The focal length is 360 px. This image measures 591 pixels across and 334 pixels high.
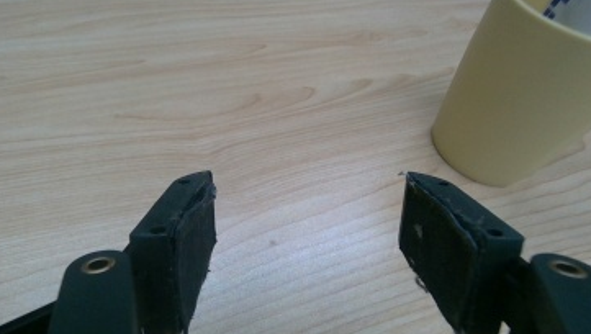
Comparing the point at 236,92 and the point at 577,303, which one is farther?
the point at 236,92

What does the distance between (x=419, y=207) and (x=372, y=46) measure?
259mm

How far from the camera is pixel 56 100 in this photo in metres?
0.227

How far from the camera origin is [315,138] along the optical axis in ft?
0.784

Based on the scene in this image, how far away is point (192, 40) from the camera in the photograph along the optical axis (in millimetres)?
291

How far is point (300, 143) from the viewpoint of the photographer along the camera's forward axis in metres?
0.234

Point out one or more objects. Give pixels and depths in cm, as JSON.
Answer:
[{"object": "mug", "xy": [527, 97], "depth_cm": 18.2}]

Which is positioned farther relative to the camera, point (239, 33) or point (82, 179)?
point (239, 33)

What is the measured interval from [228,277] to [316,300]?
0.044m

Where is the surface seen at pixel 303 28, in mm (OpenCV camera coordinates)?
(7, -125, 326)

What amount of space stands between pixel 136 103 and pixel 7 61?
10.5 centimetres

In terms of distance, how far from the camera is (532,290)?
64mm

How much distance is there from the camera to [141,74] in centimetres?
25.6

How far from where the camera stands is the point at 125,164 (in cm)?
20.3

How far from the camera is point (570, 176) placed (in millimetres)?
251

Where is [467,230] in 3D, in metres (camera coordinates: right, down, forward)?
(0.036, 0.013, 0.076)

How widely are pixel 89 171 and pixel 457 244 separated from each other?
19.4cm

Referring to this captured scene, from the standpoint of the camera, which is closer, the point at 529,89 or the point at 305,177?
the point at 529,89
